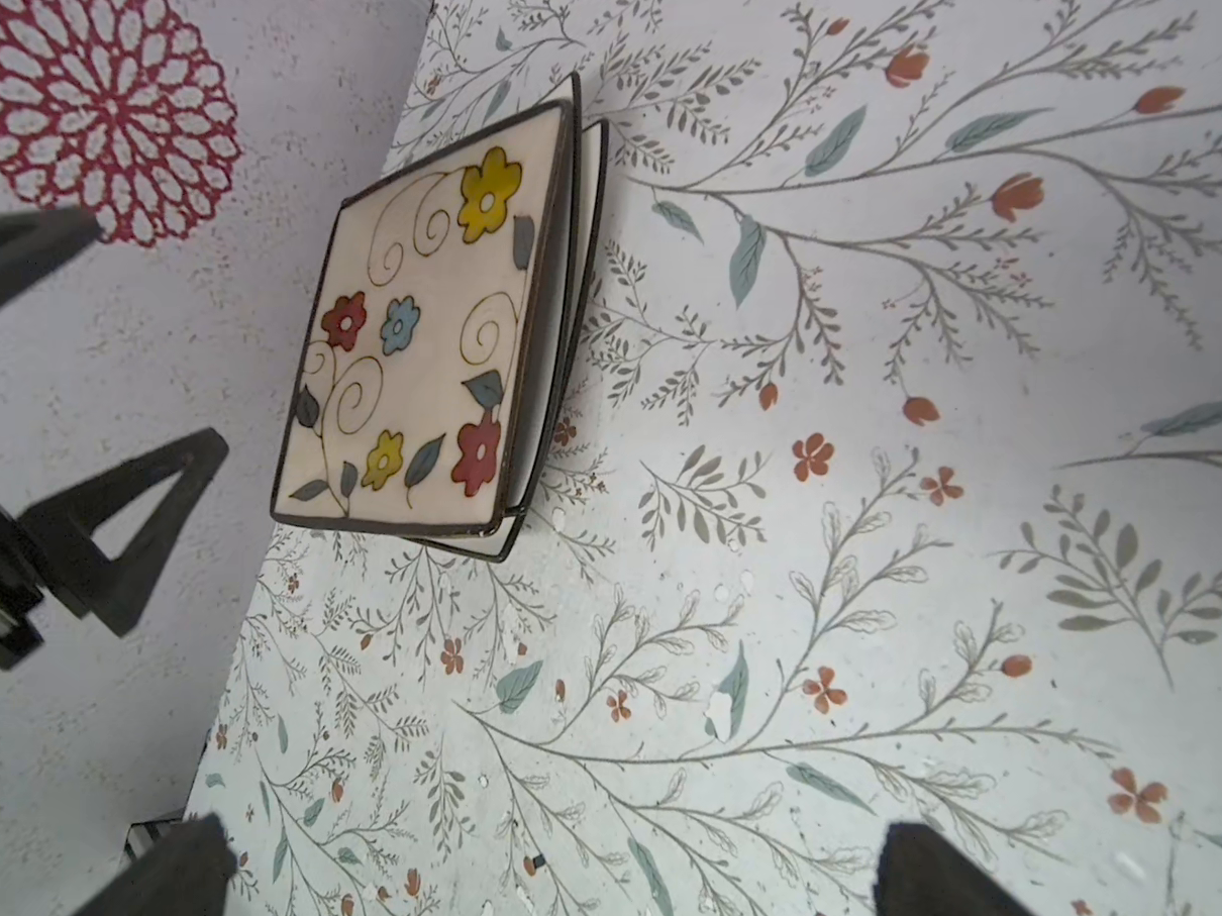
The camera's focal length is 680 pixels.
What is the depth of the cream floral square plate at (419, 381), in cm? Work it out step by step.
Physical span ≈ 21.7 cm
Edges: (394, 531), (470, 136)
Span in the image = √((470 - 394)² + (531 - 136)²) = 402 px
Distance = focal length · physical span / span in the image = 680 · 21.7 / 402 = 36.7 cm
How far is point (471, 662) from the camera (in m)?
0.350
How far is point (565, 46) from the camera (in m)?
0.418
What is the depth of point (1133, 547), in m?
0.191
